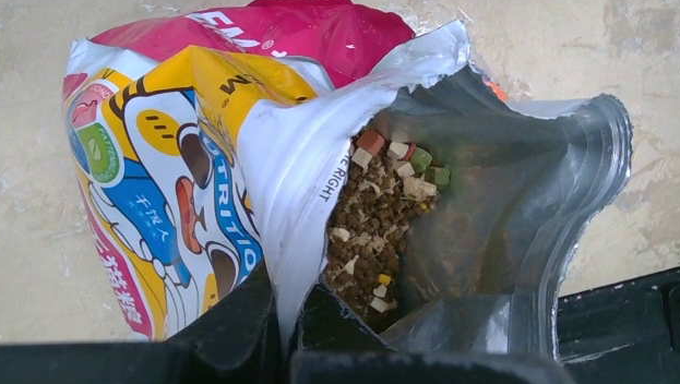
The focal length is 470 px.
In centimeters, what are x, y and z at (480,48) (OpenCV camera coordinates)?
(12.4, -12.8, 41.6)

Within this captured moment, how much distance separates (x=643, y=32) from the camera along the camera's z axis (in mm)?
441

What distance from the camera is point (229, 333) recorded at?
0.259 ft

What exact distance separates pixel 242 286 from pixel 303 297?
0.016m

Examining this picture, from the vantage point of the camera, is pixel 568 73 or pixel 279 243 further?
pixel 568 73

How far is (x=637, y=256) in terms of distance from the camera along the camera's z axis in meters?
0.477

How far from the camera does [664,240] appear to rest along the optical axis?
47.9cm

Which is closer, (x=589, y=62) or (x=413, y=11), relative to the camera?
(x=413, y=11)

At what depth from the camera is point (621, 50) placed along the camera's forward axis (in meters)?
0.440

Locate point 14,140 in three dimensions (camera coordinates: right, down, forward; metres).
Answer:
(-0.262, -0.041, 0.361)

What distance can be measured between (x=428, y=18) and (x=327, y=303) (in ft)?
1.192

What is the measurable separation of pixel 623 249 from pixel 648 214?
0.138 feet

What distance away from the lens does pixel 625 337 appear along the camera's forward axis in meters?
0.480

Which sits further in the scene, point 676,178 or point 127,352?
point 676,178

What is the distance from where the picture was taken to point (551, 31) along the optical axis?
0.426 m

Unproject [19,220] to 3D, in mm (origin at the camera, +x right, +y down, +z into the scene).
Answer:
(-263, 24, 370)

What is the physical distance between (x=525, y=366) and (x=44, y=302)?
0.444 m

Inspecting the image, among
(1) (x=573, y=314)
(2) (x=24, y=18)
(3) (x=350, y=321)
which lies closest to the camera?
(3) (x=350, y=321)

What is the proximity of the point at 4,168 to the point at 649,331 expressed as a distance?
61.3cm

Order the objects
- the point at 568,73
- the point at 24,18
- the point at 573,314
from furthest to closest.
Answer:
1. the point at 573,314
2. the point at 568,73
3. the point at 24,18

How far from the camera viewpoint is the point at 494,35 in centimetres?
41.7

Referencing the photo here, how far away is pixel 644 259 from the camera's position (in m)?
0.479

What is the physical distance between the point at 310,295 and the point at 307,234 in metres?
0.013
